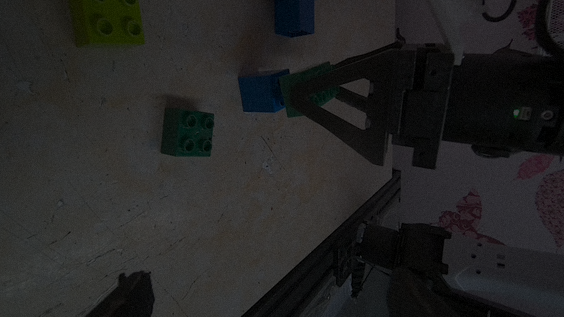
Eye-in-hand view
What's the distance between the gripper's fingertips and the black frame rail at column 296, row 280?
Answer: around 30 centimeters
